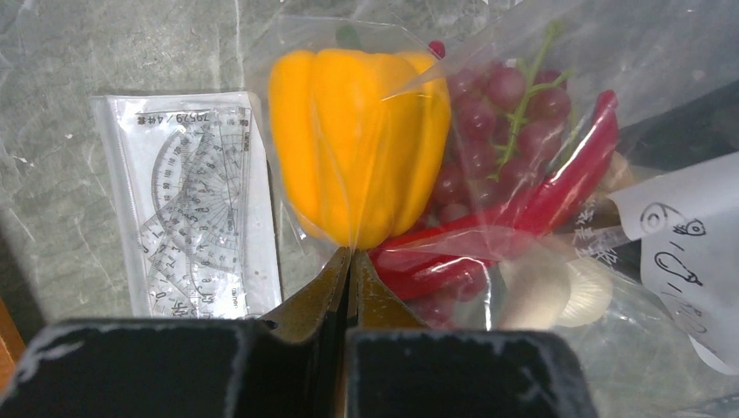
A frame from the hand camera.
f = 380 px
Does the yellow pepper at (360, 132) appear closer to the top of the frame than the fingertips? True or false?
True.

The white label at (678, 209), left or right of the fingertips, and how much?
Right by 11.1 cm.

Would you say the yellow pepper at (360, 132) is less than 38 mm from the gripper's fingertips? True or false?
False.

